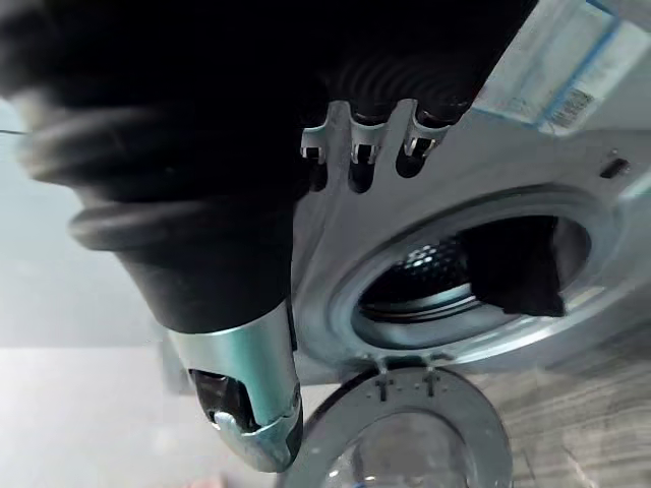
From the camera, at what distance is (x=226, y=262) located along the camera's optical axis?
0.225 feet

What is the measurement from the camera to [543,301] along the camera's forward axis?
15.29 inches

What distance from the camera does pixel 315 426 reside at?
1.377 feet

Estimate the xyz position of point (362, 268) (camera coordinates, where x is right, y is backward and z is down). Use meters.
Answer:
(0.046, -0.312, 0.013)

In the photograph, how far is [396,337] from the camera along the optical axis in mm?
469

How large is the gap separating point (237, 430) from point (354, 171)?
129 millimetres

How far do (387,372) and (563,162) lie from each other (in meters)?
0.35

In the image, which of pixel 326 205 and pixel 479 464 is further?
pixel 479 464

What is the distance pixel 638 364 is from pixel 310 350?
60.3 cm

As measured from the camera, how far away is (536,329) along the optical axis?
0.50 metres

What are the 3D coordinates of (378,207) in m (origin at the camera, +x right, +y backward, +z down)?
(0.052, -0.259, -0.040)

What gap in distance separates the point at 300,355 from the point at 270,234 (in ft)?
1.27

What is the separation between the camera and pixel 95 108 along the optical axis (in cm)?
5.0

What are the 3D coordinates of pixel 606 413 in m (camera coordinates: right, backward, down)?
(0.562, -0.588, 0.307)

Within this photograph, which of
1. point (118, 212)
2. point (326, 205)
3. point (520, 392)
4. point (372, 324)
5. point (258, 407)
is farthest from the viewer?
point (520, 392)

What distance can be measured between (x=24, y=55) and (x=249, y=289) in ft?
0.19

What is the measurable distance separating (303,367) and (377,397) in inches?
4.65

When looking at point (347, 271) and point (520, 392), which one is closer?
point (347, 271)

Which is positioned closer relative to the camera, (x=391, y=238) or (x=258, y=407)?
(x=258, y=407)

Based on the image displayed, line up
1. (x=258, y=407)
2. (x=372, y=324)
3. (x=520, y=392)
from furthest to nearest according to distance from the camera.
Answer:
(x=520, y=392)
(x=372, y=324)
(x=258, y=407)

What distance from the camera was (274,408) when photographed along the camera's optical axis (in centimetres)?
10.2

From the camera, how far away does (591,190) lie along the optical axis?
266mm

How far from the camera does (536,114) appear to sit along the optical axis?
186mm
